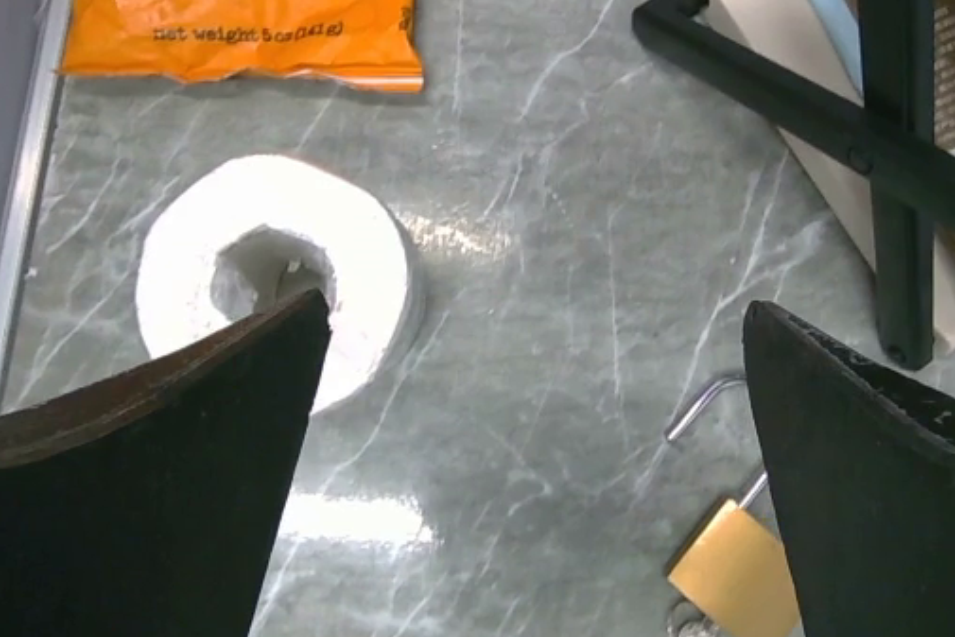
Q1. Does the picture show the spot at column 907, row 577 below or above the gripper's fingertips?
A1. The spot at column 907, row 577 appears below the gripper's fingertips in the picture.

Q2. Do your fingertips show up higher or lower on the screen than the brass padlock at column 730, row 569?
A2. In the image, the fingertips appear higher than the brass padlock at column 730, row 569.

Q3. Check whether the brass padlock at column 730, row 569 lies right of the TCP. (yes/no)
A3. Yes

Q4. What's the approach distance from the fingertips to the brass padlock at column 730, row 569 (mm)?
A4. 18 mm along the approach axis.

